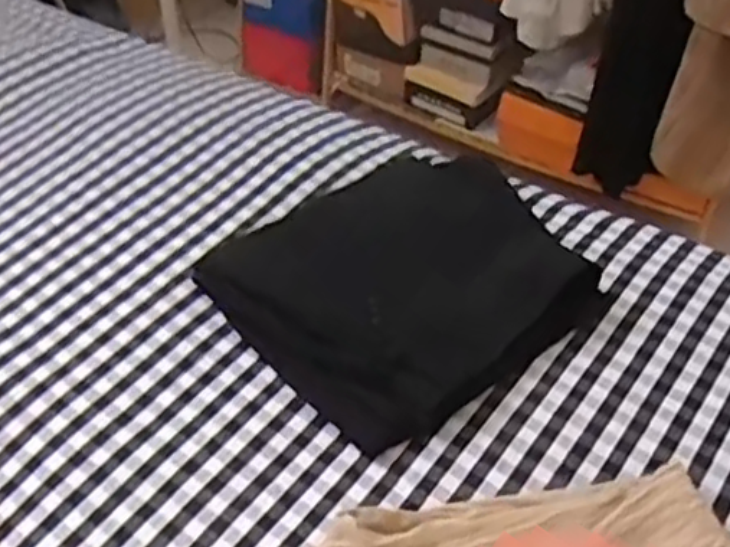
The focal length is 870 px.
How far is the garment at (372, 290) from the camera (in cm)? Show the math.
Edge pixels: (276, 374), (517, 192)
Actual size ≈ 25.7 cm
Apparent size = √((517 − 276)² + (374 − 192)²) = 302 px
Depth = focal length × actual size / apparent size = 870 × 25.7 / 302 = 74.0 cm
